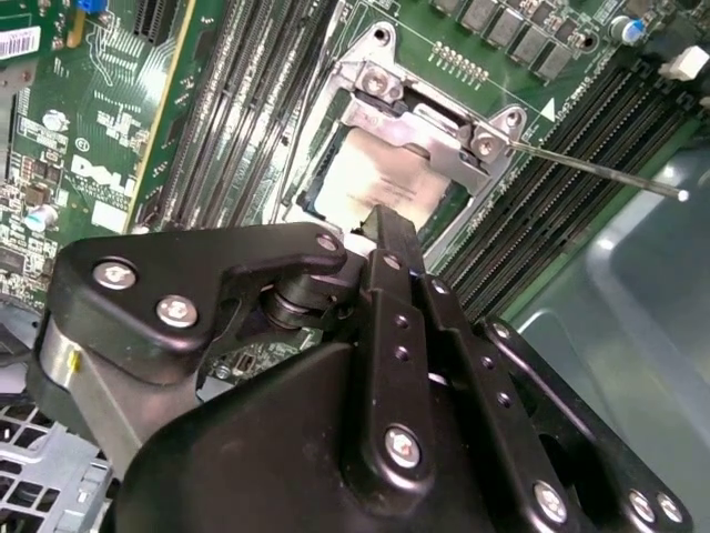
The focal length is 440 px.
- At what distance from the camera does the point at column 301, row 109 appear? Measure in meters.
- 0.158 meters
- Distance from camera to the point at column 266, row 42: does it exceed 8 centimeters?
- Yes
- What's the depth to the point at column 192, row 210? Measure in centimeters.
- 18.0 centimeters
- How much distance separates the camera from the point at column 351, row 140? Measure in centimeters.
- 15.8 centimeters
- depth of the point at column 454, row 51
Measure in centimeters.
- 14.8 centimeters
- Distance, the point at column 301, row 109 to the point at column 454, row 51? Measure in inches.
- 2.2 inches
